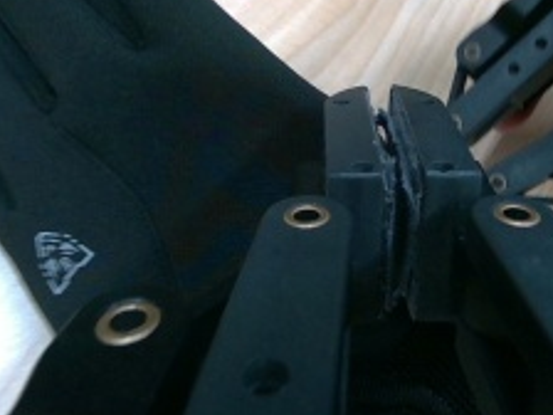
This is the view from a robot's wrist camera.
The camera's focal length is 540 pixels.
- Which direction, right or left, would you tug the black glove to get it nearer the middle of the image?
- right
- If the image were rotated by two quarter turns, would the black glove sit on the right or left?
- right
